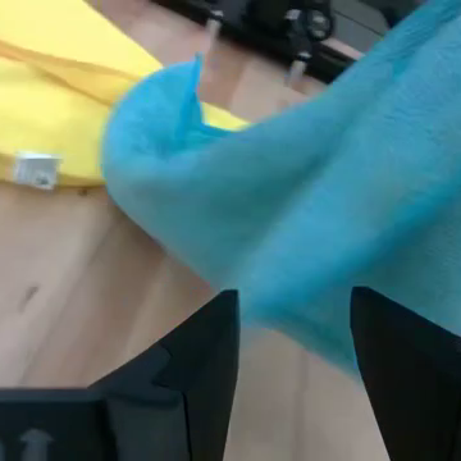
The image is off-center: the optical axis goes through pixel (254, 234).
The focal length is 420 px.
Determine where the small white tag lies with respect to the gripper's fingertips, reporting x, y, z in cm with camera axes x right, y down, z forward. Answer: (-12.8, -5.6, 11.3)
